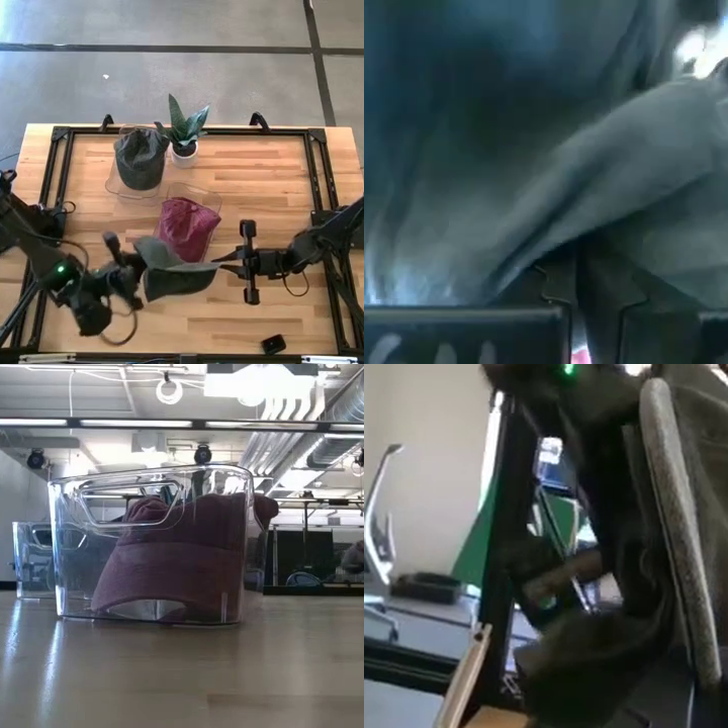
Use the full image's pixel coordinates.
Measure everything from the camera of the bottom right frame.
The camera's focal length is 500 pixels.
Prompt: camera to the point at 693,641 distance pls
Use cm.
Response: 8.8 cm

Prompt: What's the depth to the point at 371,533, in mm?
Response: 3517 mm

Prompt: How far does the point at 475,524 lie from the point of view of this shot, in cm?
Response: 369.6 cm

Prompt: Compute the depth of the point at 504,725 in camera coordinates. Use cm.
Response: 63.7 cm

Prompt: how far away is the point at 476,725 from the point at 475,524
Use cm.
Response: 310.8 cm

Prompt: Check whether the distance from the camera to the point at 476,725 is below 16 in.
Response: no

